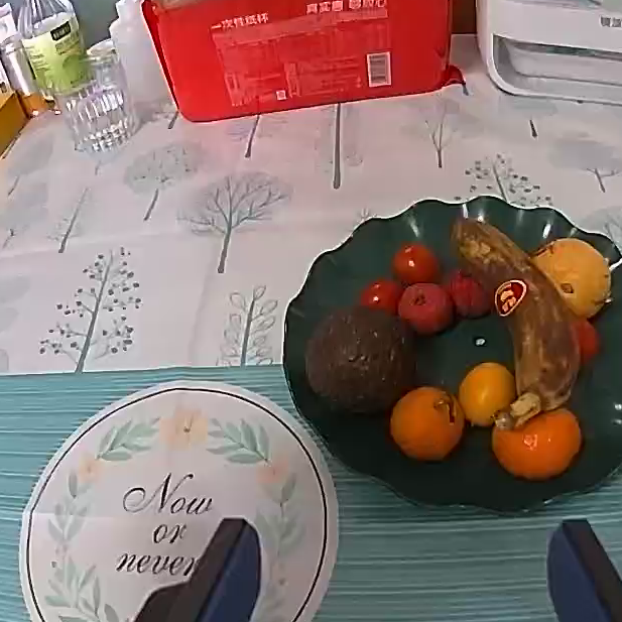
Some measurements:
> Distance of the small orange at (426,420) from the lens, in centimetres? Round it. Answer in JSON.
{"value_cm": 32}
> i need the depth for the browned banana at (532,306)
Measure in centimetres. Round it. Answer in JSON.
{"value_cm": 33}
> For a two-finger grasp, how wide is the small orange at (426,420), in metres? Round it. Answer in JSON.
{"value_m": 0.04}
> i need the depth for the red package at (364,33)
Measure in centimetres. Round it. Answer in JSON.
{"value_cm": 52}
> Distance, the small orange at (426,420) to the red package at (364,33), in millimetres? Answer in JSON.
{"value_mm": 398}
